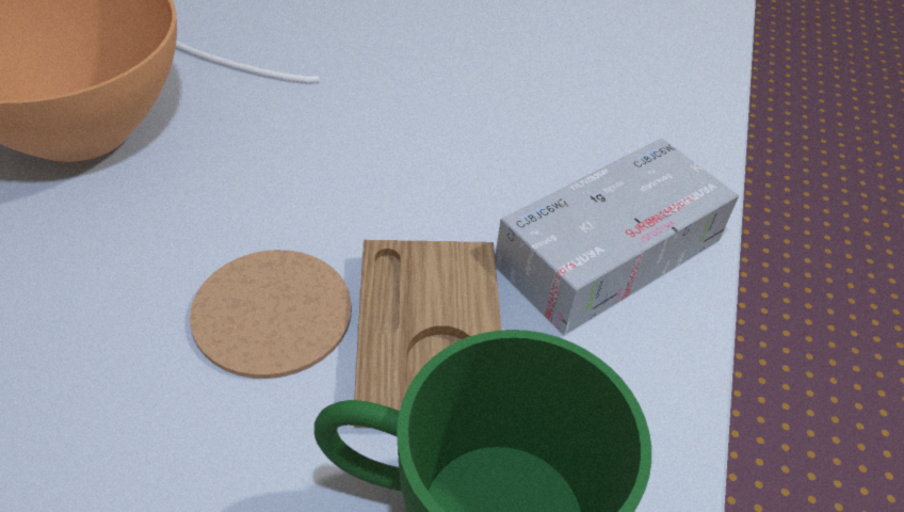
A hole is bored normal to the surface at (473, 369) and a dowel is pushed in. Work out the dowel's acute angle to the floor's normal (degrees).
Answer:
About 87 degrees.
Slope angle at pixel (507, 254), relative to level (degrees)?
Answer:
About 90 degrees.
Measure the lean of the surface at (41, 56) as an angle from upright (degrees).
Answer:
About 34 degrees.
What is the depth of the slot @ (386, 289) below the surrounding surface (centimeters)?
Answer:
About 0.6 cm.
